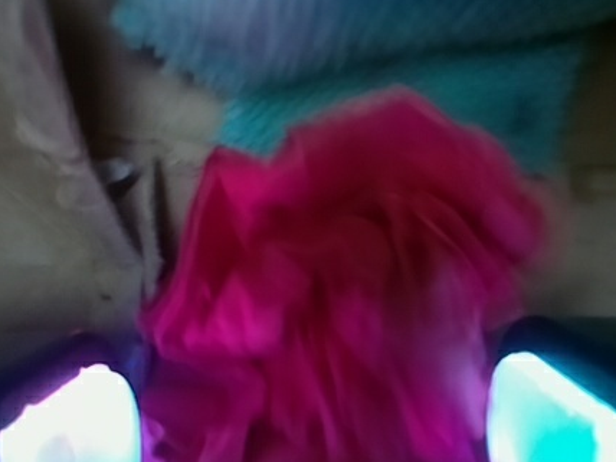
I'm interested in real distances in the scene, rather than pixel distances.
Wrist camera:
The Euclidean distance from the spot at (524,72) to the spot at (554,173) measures 0.02 metres.
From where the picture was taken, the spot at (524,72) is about 0.09 metres away.
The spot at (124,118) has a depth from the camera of 0.10 metres.
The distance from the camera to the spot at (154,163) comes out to 0.10 metres.
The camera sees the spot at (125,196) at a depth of 0.10 metres.
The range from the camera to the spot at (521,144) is 0.09 metres.
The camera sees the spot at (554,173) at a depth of 0.09 metres.
